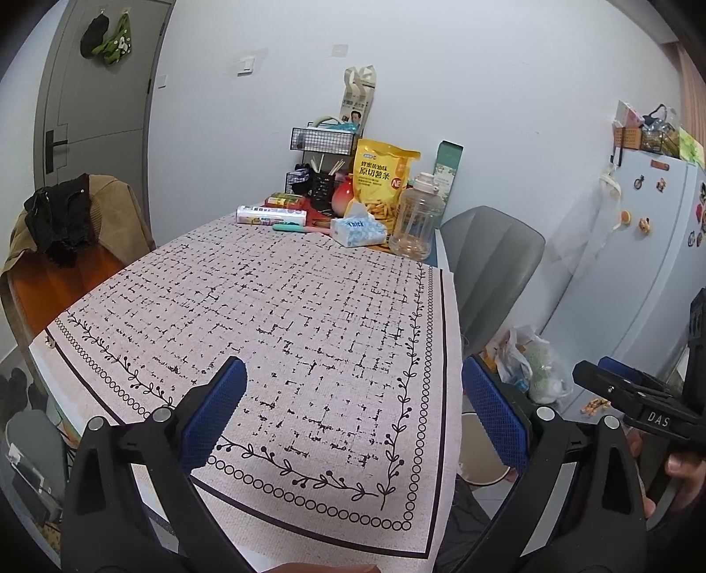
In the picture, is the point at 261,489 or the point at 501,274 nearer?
the point at 261,489

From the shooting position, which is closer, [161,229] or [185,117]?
[185,117]

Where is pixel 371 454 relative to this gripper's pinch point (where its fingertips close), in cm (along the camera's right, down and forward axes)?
(2.1, 15.3, 12.3)

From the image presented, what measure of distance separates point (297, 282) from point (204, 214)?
1.242m

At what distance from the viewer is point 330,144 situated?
0.937m

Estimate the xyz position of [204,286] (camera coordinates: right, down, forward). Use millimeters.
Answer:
(-271, 8, 442)

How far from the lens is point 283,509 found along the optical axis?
181mm

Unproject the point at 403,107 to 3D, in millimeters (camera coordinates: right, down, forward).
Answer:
(204, -711, 923)

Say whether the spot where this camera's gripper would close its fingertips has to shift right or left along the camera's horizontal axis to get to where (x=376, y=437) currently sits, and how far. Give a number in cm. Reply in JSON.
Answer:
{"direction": "right", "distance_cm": 2.7}

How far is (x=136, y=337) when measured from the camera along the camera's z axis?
30.2 cm

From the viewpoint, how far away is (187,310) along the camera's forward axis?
1.254ft

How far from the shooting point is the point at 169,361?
293 millimetres

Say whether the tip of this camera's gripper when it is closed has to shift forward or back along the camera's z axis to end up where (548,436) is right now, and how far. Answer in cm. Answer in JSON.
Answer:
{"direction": "back", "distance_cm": 7.6}

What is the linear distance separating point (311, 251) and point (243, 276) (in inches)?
7.51

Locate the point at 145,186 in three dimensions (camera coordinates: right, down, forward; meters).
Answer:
(-1.458, -0.677, 1.404)

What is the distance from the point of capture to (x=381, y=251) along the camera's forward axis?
73.1 centimetres

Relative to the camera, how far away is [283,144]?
1.120m

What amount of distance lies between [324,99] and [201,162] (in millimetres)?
789

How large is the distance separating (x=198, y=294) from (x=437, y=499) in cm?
46.8

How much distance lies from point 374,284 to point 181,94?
1.622 meters

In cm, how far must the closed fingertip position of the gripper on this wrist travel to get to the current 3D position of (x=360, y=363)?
25.4

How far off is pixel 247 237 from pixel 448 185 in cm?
75.5

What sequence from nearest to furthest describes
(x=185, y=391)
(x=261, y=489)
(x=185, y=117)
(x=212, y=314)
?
(x=261, y=489)
(x=185, y=391)
(x=212, y=314)
(x=185, y=117)

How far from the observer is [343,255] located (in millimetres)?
659

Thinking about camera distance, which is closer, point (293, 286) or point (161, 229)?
point (293, 286)

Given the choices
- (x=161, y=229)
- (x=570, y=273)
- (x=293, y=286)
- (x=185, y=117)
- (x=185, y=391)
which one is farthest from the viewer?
(x=161, y=229)

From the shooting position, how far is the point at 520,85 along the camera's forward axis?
0.727 metres
